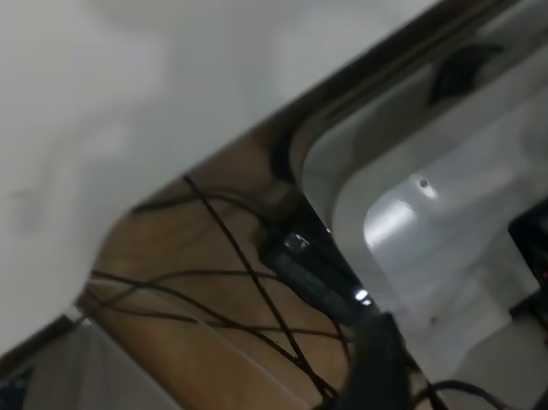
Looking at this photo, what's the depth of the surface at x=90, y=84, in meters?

0.298 m

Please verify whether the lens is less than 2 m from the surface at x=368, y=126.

yes

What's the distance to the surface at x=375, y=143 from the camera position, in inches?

34.0 in

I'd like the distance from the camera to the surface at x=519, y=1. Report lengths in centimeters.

89.2 cm

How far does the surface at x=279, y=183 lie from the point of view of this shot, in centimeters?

122.5 cm

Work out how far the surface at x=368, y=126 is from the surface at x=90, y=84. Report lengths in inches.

24.3 in

